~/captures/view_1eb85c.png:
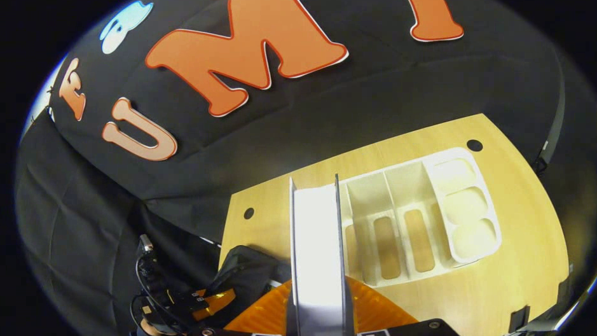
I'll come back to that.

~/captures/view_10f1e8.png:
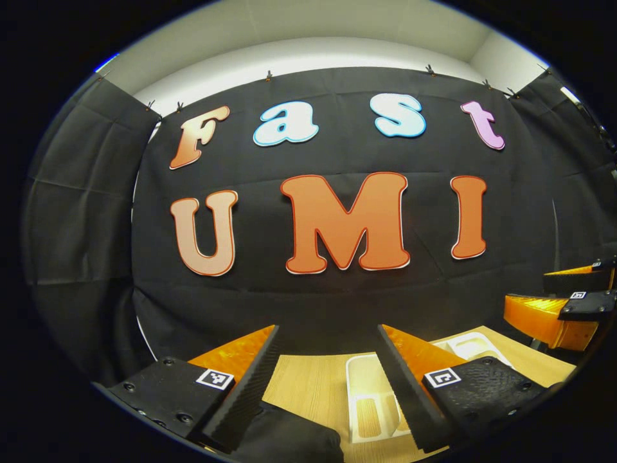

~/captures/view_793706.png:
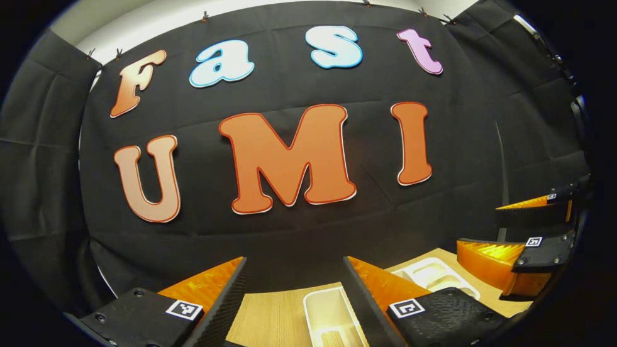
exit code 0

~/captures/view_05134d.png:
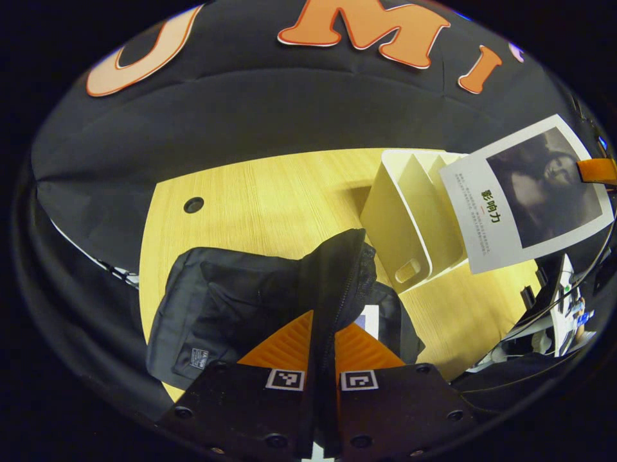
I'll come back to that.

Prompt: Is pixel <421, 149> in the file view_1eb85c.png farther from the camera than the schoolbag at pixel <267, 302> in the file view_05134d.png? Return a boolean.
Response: true

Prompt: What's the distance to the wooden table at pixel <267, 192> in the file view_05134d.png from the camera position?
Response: about 48.8 cm

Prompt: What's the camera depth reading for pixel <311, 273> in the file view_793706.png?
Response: about 61.6 cm

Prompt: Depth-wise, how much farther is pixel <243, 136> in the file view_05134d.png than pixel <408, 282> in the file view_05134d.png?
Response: about 13.2 cm

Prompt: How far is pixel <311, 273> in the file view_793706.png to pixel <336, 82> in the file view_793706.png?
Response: about 71.9 cm

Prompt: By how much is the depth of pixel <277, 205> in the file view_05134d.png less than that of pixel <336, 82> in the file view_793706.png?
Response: 9.4 cm

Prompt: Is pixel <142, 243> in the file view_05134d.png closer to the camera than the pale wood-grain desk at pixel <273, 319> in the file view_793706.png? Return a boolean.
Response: true

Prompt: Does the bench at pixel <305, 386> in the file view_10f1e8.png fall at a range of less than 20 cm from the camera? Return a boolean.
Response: false

